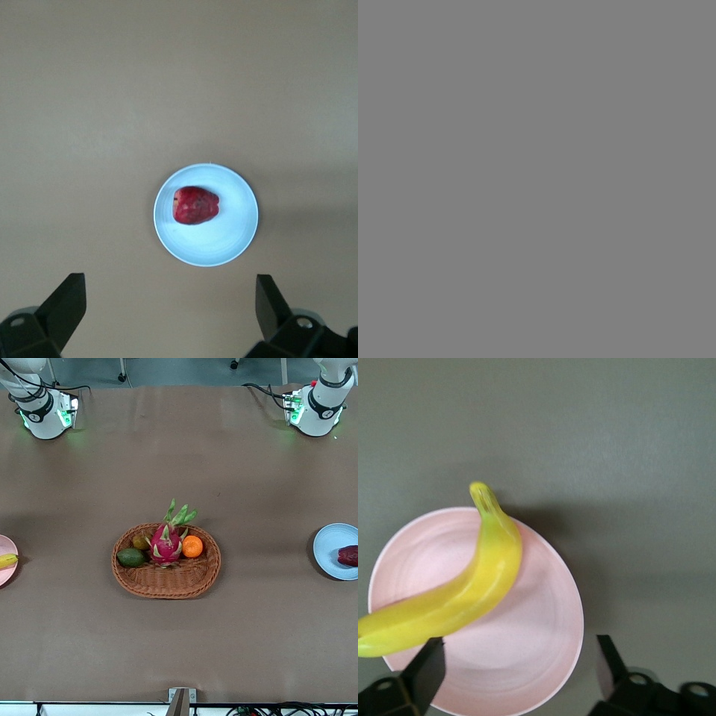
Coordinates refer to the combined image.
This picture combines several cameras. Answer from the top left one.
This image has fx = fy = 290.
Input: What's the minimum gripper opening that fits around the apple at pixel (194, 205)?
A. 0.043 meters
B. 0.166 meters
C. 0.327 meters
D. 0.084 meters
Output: D.
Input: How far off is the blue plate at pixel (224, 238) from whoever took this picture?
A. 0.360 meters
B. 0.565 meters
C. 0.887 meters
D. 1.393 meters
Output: B.
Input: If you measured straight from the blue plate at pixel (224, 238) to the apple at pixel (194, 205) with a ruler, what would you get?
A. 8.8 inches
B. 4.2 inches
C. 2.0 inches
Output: B.
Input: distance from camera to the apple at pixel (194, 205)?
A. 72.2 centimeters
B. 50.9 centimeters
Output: B.
